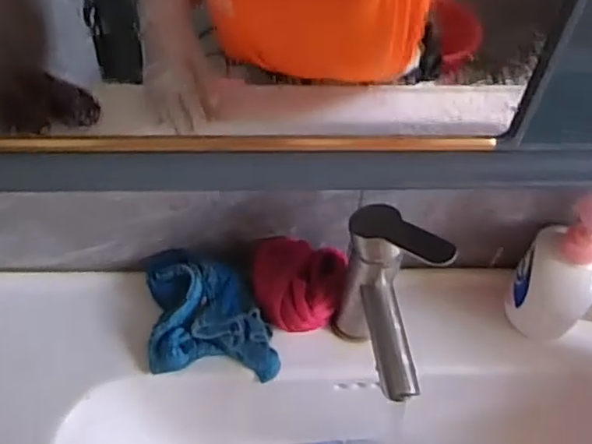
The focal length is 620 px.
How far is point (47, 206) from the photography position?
22.41 inches

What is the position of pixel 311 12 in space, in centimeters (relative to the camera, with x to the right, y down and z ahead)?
(1.8, -23.0, 68.1)

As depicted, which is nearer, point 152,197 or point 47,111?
point 152,197

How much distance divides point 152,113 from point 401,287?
36.6cm

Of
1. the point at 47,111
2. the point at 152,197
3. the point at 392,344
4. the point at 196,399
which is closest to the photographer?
the point at 392,344

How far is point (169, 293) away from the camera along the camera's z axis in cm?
60.3

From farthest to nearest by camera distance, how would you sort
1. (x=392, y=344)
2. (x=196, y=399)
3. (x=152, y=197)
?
(x=196, y=399)
(x=152, y=197)
(x=392, y=344)

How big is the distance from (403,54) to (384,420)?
440mm

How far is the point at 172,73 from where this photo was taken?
742 mm

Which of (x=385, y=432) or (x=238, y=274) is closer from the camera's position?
(x=238, y=274)

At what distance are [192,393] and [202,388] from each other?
12 millimetres

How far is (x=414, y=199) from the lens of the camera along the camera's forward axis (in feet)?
1.975

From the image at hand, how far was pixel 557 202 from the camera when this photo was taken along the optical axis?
587mm

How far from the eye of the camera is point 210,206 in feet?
1.904

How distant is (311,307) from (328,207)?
97 millimetres

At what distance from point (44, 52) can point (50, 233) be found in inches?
13.31

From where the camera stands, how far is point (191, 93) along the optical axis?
748 millimetres

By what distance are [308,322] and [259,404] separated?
14.1 cm

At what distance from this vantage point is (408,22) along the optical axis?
28.56 inches

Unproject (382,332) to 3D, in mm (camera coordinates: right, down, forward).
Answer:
(73, 92, 518)

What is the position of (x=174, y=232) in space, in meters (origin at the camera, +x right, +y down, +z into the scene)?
(-0.119, 0.010, 0.604)

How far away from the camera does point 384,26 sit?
708 mm

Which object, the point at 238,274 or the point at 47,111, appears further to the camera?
the point at 47,111
